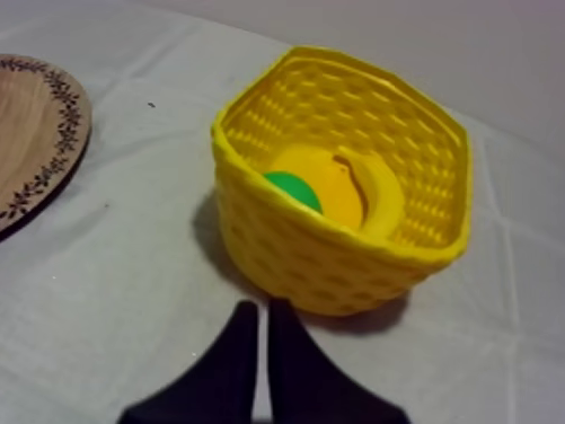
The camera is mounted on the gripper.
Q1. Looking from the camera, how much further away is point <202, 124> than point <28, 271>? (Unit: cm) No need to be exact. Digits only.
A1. 16

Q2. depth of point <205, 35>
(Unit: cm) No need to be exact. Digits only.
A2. 58

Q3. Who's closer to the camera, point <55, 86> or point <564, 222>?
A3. point <55, 86>

